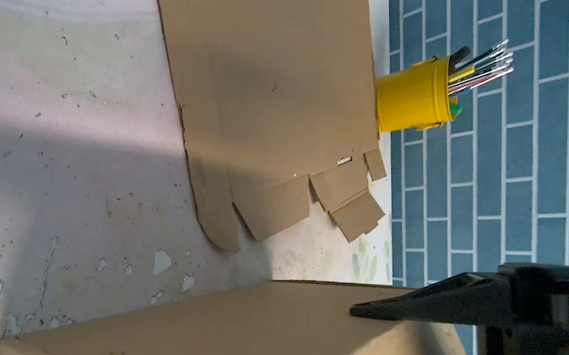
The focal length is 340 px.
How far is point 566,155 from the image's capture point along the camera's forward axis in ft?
2.471

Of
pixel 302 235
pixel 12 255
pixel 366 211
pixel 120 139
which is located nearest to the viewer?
pixel 12 255

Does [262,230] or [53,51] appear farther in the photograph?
[262,230]

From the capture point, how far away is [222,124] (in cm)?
34.2

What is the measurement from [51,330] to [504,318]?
249mm

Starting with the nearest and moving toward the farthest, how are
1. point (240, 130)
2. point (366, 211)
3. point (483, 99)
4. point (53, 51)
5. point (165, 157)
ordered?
1. point (53, 51)
2. point (165, 157)
3. point (240, 130)
4. point (366, 211)
5. point (483, 99)

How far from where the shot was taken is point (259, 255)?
1.246 ft

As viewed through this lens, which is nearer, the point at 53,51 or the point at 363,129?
the point at 53,51

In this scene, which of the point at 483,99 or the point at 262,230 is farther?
the point at 483,99

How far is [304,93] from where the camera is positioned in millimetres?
493

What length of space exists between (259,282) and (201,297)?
100 millimetres

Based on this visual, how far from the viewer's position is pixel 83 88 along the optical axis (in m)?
0.219

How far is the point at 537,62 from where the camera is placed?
0.786 meters

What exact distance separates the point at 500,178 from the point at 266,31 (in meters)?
0.579

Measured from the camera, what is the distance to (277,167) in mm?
418

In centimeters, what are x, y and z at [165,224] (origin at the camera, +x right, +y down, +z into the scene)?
(-9.9, 3.6, 26.8)

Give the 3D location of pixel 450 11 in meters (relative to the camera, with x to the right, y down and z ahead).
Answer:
(0.307, -0.296, 0.863)

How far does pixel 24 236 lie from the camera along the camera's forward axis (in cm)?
17.2

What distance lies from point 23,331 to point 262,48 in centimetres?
35.3

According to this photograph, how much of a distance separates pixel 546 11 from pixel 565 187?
0.286 m

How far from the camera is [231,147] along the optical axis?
1.144 ft

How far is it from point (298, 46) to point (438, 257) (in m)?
0.560

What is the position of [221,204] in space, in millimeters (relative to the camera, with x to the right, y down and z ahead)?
(-62, 25, 328)
